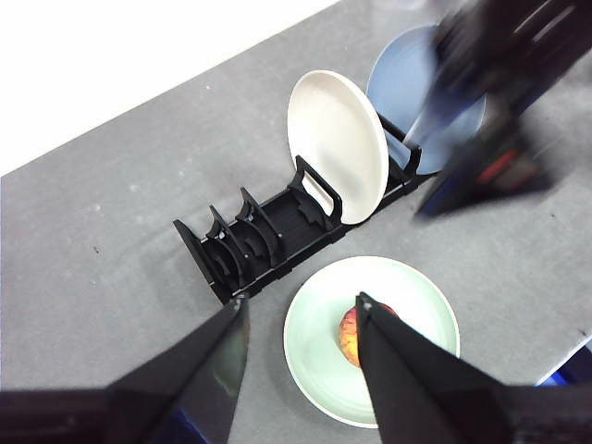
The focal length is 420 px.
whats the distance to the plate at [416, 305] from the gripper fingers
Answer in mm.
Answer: Approx. 419 millimeters.
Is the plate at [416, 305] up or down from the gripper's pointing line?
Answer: Down.
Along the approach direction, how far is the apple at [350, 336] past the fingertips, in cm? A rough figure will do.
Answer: Approx. 27 centimeters.
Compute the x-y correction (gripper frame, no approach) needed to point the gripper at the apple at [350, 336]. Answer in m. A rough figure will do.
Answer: Right by 0.05 meters; down by 0.20 meters.
